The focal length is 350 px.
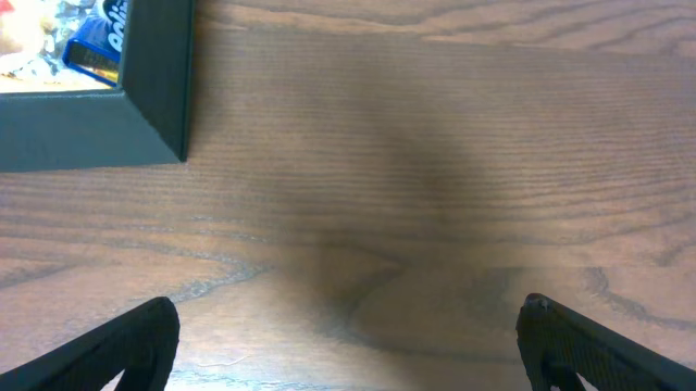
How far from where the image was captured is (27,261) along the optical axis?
0.659ft

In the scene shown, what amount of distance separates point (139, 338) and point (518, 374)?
0.677 ft

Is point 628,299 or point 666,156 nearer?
point 628,299

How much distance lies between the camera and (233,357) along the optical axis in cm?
19.4

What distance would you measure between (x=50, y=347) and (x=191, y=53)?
203 millimetres

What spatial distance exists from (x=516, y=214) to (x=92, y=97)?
0.248m

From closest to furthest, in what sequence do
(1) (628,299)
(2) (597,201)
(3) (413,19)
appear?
1. (1) (628,299)
2. (2) (597,201)
3. (3) (413,19)

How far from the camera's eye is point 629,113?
275 millimetres

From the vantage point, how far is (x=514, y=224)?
0.771ft

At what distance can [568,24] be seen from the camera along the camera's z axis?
0.987ft

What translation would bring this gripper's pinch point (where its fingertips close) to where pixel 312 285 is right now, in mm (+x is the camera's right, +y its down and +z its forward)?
(-19, 20, 116)

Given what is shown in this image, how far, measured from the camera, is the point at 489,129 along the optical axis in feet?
0.847

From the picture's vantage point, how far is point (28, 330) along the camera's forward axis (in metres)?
0.189

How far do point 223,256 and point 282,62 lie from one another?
0.147 meters

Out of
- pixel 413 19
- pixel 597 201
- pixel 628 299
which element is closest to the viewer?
pixel 628 299

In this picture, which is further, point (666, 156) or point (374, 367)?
point (666, 156)

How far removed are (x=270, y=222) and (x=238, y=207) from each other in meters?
0.022

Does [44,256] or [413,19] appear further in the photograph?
[413,19]

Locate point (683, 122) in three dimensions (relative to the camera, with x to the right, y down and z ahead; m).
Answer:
(0.267, -0.057, 0.276)

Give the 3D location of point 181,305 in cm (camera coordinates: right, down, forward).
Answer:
(-9.3, 6.4, 20.0)

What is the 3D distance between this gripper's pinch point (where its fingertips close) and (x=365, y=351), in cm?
12.0

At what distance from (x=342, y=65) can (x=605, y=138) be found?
0.207m

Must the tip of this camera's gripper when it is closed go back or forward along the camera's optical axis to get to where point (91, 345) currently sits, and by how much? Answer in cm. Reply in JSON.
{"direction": "back", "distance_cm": 2.8}

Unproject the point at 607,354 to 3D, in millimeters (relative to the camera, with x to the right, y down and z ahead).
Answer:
(48, 30, 64)

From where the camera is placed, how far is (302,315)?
0.670ft

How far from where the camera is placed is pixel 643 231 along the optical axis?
242mm

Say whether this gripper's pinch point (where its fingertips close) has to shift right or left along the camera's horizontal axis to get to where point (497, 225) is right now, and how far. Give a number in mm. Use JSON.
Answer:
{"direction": "right", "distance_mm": 102}
